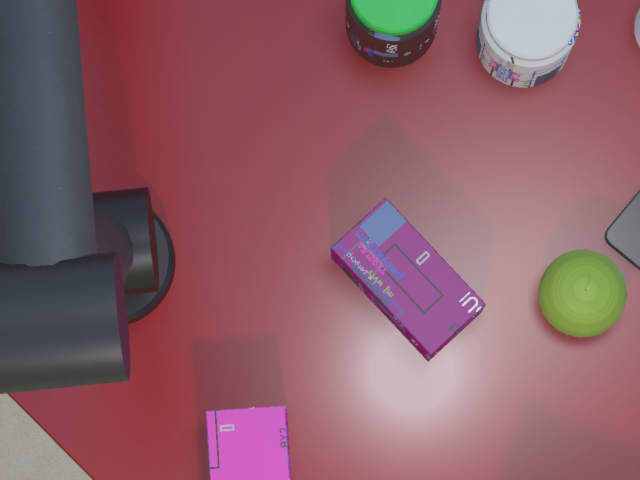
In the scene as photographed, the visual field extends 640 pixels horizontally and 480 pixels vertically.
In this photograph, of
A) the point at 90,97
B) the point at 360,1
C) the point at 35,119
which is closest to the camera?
the point at 35,119

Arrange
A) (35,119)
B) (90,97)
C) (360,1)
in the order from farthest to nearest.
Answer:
1. (90,97)
2. (360,1)
3. (35,119)

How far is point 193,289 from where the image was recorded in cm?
224.0

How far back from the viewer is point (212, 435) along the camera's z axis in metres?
2.15

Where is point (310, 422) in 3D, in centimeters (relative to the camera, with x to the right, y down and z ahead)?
(-0.8, 15.9, 222.5)

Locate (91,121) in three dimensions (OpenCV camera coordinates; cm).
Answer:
(-20.2, -10.5, 225.9)

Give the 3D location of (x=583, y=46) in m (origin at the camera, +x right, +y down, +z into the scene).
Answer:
(0.233, -0.171, 2.262)

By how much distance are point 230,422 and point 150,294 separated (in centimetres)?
14.0

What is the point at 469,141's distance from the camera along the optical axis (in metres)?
2.25

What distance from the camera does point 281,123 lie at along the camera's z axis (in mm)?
2257

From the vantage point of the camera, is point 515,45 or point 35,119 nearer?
point 35,119

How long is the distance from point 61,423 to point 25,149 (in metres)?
0.54

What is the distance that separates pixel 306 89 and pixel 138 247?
0.27 meters

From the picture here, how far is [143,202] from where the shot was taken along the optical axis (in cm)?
208.1

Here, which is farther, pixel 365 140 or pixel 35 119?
pixel 365 140

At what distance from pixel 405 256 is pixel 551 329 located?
161 millimetres

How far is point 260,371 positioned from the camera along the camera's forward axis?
223.1 centimetres

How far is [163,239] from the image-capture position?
221.0cm

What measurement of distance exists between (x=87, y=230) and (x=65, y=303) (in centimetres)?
7.1

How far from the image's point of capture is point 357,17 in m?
2.13

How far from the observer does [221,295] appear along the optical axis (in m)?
2.24

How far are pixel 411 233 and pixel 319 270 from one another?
11.3 cm
